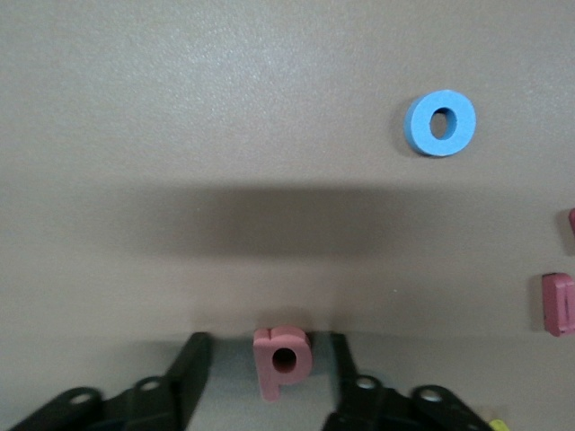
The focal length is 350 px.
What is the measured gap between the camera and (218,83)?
0.431 ft

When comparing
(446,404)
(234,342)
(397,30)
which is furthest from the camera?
(234,342)

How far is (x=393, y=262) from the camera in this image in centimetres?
14.9

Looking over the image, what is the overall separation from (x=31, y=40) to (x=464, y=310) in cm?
20.4

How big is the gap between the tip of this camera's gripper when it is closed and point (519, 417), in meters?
0.13

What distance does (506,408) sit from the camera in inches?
6.56

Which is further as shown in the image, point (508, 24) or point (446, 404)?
point (508, 24)

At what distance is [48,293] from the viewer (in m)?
0.14

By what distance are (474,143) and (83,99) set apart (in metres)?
0.15

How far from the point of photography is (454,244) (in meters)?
0.15

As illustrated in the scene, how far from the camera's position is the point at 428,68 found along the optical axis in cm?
13.4

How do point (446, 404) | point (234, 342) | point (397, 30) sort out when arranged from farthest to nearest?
1. point (234, 342)
2. point (397, 30)
3. point (446, 404)

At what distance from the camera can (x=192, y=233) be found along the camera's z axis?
143mm

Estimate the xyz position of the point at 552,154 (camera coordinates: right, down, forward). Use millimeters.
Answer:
(109, -27, 143)

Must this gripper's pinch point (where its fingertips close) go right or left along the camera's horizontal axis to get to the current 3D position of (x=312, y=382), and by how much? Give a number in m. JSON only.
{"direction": "right", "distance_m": 0.020}

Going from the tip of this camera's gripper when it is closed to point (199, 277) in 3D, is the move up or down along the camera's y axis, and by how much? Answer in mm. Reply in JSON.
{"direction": "up", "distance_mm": 38}

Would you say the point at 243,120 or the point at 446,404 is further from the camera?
the point at 243,120

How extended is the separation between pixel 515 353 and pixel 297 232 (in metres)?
0.12

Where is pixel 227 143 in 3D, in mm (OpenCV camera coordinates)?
(-24, -30, 136)

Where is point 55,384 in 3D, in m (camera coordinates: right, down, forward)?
(-0.104, 0.073, 0.153)

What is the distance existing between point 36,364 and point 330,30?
0.606ft

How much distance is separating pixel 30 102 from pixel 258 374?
0.14 metres

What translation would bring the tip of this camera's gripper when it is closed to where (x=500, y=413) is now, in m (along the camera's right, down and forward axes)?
(0.112, 0.032, 0.003)

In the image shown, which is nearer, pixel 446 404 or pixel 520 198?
pixel 446 404

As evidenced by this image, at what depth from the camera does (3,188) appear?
13.5 cm

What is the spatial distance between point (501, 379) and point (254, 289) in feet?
0.41

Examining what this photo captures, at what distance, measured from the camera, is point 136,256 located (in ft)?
0.47
